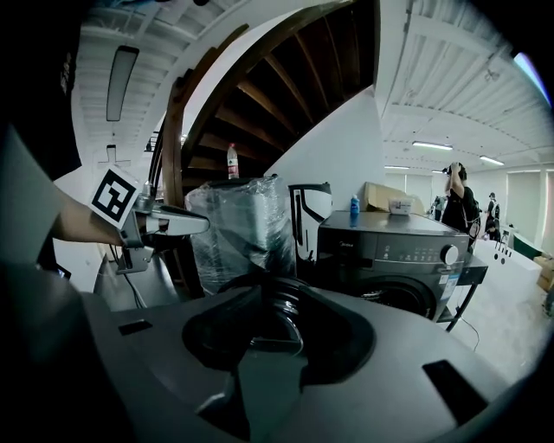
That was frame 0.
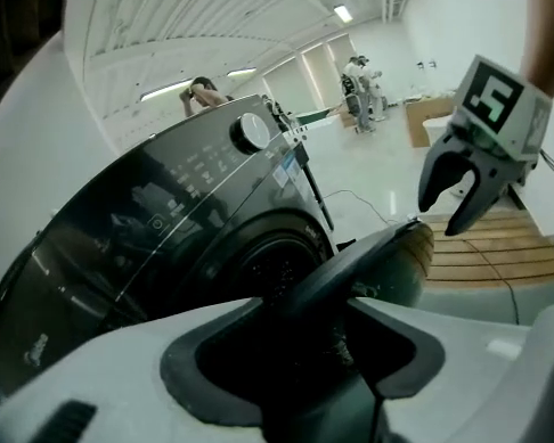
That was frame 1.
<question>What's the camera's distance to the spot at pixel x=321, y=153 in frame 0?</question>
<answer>62.5 in or so.</answer>
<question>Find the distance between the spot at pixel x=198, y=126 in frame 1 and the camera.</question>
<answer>8.1 in, roughly.</answer>
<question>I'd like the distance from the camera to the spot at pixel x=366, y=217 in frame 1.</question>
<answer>Roughly 56.0 in.</answer>
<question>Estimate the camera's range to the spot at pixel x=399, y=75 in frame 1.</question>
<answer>It's 104.8 in away.</answer>
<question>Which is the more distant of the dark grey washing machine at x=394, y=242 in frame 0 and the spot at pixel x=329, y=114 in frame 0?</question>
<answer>It would be the spot at pixel x=329, y=114 in frame 0.</answer>
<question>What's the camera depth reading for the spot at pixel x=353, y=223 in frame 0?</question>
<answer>The camera is 19.2 in from the spot at pixel x=353, y=223 in frame 0.</answer>
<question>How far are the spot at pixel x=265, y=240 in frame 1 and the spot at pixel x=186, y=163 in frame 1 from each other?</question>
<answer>Looks like 6.9 in.</answer>
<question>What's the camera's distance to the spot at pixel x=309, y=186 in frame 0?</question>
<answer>It's roughly 51.2 in from the lens.</answer>
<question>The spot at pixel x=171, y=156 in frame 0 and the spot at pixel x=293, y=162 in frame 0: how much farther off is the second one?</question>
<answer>34.4 in behind.</answer>
